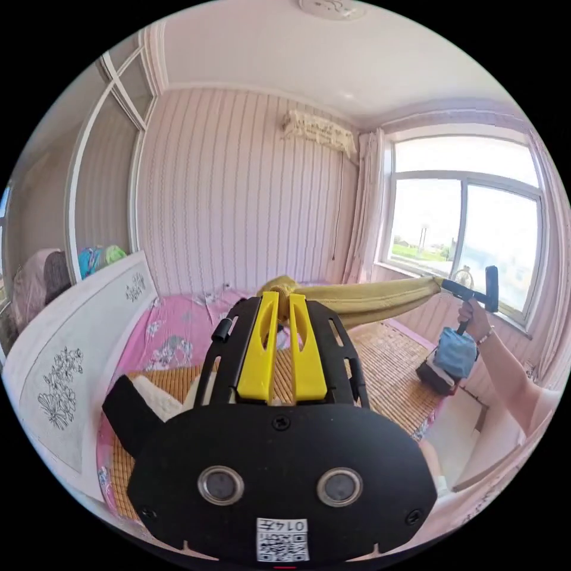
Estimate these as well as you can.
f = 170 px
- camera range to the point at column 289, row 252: 2.26 meters
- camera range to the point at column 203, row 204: 1.54 meters
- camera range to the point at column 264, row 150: 1.50 meters
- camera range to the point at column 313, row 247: 2.39 meters
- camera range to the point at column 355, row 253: 2.50 meters
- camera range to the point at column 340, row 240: 2.49 meters
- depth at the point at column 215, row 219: 1.67 meters
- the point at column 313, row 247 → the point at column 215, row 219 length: 1.39 meters
